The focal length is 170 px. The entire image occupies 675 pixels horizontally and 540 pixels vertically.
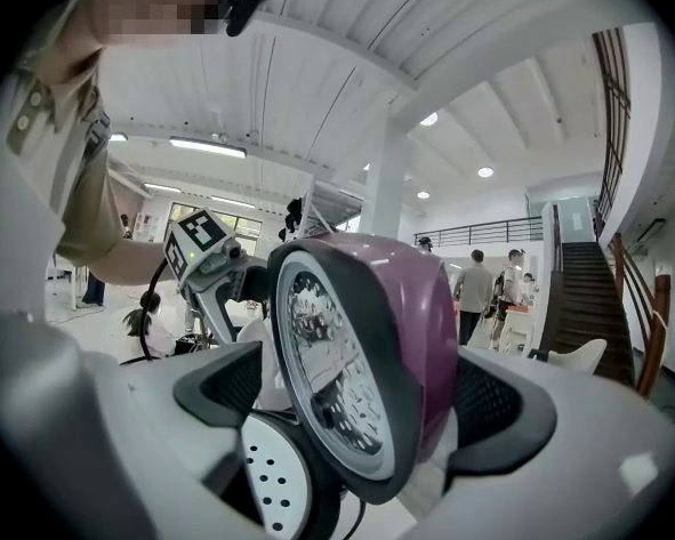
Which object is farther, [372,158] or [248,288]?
[372,158]

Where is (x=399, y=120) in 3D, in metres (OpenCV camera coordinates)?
(0.516, -1.310, 1.135)

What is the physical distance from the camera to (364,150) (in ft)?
5.42

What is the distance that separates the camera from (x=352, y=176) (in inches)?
89.40

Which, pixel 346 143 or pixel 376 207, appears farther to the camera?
pixel 346 143

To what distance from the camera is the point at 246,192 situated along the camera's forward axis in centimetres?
377.9

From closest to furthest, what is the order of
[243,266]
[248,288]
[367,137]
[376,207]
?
[243,266]
[248,288]
[376,207]
[367,137]

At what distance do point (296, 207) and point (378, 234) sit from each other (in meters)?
0.78

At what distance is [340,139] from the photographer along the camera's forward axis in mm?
1846

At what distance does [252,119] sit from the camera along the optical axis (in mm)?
1593

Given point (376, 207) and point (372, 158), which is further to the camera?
point (372, 158)

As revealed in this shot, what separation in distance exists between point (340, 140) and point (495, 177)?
585.8cm

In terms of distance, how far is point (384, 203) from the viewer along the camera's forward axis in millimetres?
1181

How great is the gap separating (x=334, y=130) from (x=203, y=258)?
225.2 cm

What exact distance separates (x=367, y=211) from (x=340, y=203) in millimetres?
394

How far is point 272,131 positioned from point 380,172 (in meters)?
1.76

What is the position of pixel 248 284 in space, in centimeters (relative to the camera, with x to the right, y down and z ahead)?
(-15.4, 2.6, 28.2)

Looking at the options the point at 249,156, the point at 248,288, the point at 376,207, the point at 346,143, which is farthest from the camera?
the point at 249,156

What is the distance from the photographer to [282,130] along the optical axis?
5.900 ft

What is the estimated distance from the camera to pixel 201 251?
0.598 ft

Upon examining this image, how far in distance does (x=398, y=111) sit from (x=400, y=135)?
215mm

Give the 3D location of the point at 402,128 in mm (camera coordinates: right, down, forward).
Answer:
(573, -1296, 1212)

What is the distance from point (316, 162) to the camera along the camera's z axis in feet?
8.03
